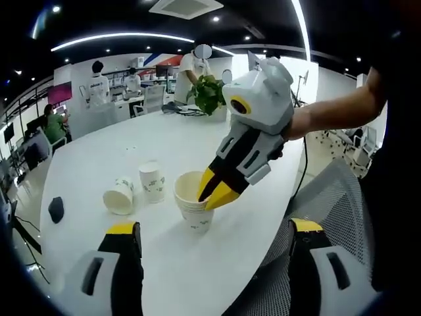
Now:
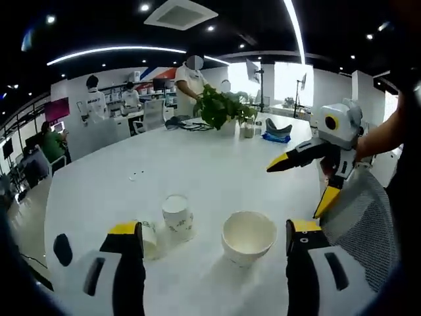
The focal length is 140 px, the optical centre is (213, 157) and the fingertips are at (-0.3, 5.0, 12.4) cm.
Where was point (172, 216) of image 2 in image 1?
[146, 176]
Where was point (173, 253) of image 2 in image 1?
[144, 211]
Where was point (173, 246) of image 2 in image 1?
[145, 205]
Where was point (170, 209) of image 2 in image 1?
[145, 170]
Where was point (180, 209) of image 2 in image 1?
[152, 170]
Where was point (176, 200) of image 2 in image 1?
[152, 164]
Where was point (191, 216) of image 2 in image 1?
[162, 179]
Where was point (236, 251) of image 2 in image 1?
[182, 201]
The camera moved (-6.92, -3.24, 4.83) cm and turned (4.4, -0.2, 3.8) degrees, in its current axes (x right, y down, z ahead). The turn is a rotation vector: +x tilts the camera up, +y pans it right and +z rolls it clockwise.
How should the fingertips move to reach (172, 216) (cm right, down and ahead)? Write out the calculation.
In image 1: (146, 176)
Lens distortion: too large to triangulate
Depth: about 21.9 cm
Right of the camera: about -7.1 cm
Down from the camera: about 10.1 cm
From the fingertips = (right, down, depth) - fingertips = (-7.1, 10.1, 21.9) - (-0.3, 5.0, 12.4) = (-6.8, 5.1, 9.5) cm
Would the fingertips close on that exact spot? no
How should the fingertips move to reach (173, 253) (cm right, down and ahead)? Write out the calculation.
In image 1: (144, 211)
Lens distortion: too large to triangulate
Depth: about 21.6 cm
Right of the camera: about -7.8 cm
Down from the camera: about 18.7 cm
From the fingertips = (right, down, depth) - fingertips = (-7.8, 18.7, 21.6) - (-0.3, 5.0, 12.4) = (-7.5, 13.7, 9.2) cm
Would the fingertips close on that exact spot? no
